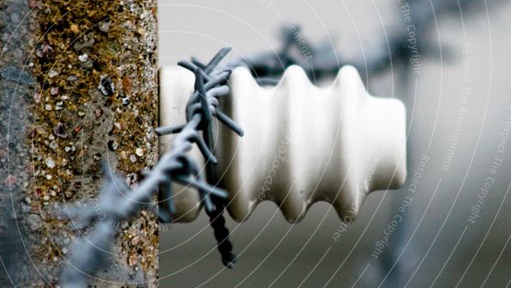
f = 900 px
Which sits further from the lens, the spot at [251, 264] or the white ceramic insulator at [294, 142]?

the spot at [251, 264]

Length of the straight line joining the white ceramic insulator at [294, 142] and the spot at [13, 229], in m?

0.093 metres

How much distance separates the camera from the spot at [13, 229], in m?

0.264 metres

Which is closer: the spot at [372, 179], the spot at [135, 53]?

the spot at [135, 53]

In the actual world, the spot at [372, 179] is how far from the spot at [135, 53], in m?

0.100 metres

